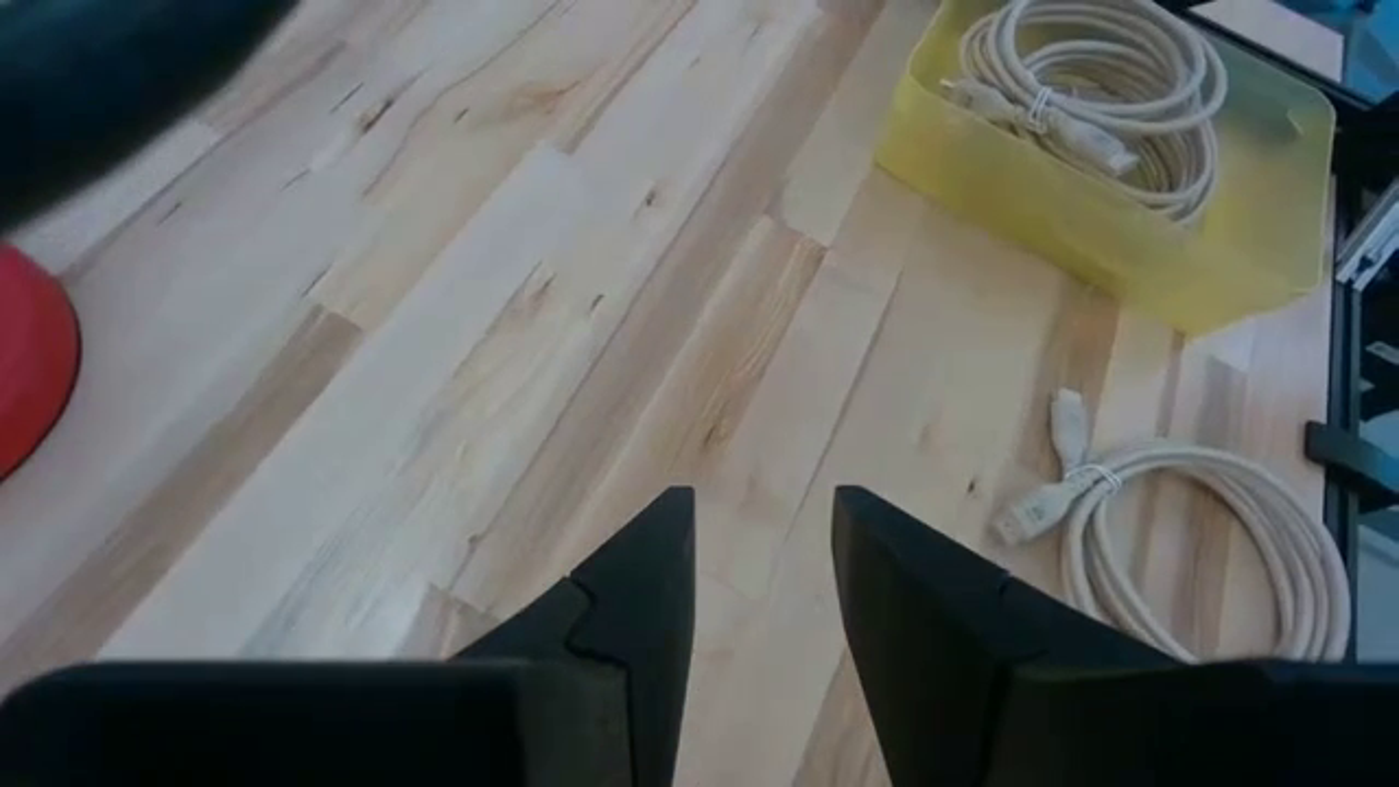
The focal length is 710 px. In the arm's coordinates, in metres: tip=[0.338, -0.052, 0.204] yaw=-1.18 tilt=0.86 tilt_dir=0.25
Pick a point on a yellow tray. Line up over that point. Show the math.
Yellow tray: at (1207, 274)
Going straight down, the gripper lands at: (644, 689)
Offset right in the image ≈ 0.306 m
Offset up in the image ≈ 0.219 m
Image right, in the arm's axes = (cos(yaw), sin(yaw)) = (cos(-1.18), sin(-1.18)) = (0.381, -0.925)
Image up, in the arm's axes = (-sin(yaw), cos(yaw)) = (0.925, 0.381)
Move = offset right · image right + offset up · image up = 0.306 · (0.381, -0.925) + 0.219 · (0.925, 0.381) = (0.319, -0.200) m
Goal = tip + move = (0.338, -0.052) + (0.319, -0.200) = (0.657, -0.252) m
Distance to move = √(0.319² + (-0.200)²) = 0.377 m
Lined up before the move (within 0.02 m)? 0.377 ≥ 0.02, so no
